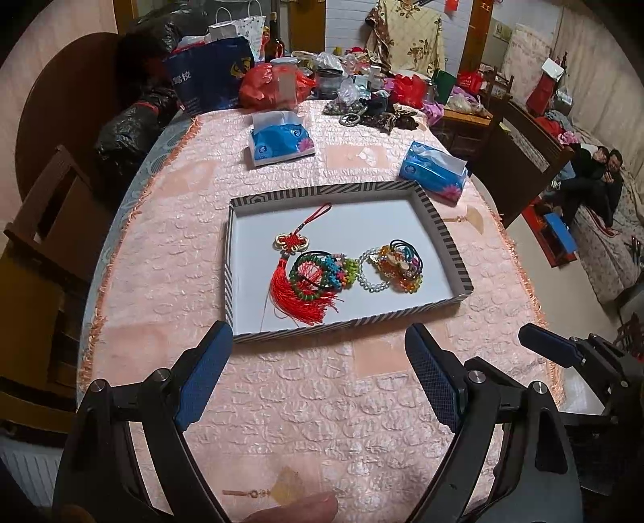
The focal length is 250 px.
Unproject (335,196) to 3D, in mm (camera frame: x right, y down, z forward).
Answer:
(28, -114, 411)

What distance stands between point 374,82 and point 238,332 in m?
0.902

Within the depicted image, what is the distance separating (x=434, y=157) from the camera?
0.412 m

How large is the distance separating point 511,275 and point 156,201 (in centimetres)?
71.3

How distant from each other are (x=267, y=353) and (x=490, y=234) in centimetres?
44.5

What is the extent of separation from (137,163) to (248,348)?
73.8 centimetres

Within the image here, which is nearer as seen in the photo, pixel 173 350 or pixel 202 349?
pixel 202 349

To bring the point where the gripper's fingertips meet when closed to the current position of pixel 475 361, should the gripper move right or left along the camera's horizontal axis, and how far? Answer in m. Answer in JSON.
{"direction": "right", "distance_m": 0.088}

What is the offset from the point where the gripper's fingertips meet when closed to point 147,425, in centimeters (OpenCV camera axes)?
(-5.2, 1.5, -8.0)

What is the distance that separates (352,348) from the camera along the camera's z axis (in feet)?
0.964

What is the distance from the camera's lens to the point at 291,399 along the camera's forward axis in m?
0.259

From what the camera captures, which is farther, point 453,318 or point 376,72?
point 376,72

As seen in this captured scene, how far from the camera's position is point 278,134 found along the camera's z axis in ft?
1.498

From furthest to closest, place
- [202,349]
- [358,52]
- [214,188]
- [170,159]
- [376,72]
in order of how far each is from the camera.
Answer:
[358,52] → [376,72] → [170,159] → [214,188] → [202,349]

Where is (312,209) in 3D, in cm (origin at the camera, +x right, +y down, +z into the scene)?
(-1.0, -9.1, 41.0)

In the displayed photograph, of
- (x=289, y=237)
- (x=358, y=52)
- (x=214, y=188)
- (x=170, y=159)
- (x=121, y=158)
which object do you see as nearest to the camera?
(x=289, y=237)

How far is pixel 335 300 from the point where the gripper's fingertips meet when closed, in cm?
19.8

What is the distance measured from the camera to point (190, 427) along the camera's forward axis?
0.753 feet

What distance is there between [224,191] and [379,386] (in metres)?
0.420

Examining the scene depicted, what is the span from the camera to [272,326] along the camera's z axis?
30.5 centimetres

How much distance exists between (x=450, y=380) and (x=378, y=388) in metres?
0.226

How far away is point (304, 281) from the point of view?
33.8cm

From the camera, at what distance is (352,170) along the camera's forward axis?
0.474m

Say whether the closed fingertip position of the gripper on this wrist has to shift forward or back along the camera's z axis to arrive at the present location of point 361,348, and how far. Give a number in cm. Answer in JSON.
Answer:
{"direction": "forward", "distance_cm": 16.3}

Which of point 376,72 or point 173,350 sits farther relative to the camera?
point 376,72

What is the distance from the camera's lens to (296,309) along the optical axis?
1.038 ft

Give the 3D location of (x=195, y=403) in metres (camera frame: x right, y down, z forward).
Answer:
(-0.046, 0.053, 0.075)
